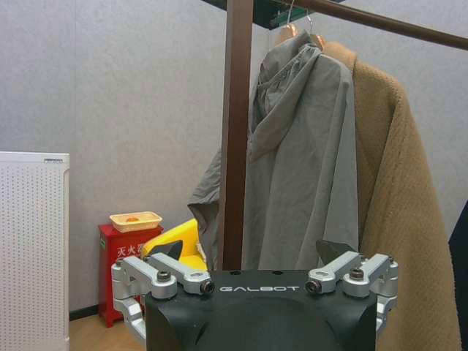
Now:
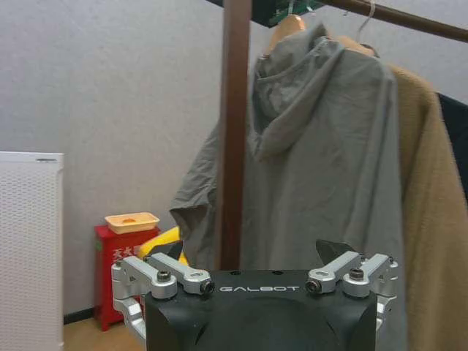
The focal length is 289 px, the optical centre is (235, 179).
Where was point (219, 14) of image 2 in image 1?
[220, 17]
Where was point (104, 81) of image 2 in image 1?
[108, 83]
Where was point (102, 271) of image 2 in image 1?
[106, 269]
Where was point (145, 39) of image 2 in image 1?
[148, 42]
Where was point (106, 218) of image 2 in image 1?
[111, 217]
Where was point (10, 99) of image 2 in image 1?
[17, 101]
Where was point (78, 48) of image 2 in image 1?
[83, 51]
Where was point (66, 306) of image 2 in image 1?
[71, 303]
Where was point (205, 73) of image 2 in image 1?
[206, 75]
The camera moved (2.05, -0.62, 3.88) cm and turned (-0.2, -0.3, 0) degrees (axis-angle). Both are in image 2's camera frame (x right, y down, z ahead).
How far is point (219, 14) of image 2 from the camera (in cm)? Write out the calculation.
Same point in image 1: (220, 17)
Lens distortion: small
With the camera's turn undone = (220, 17) rotated by (0.2, 0.3, 0) degrees = (221, 16)
Disparity in x = 221 − 219 = 2 px, too small to triangulate
Depth by eye ≈ 203.7 cm
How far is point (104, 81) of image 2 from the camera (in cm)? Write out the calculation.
Same point in image 1: (108, 83)
Lens distortion: small
With the camera's turn undone = (108, 83) rotated by (0.2, 0.3, 0) degrees = (110, 82)
Disparity in x = 110 − 104 = 6 px, too small to triangulate
Depth by eye ≈ 171.5 cm
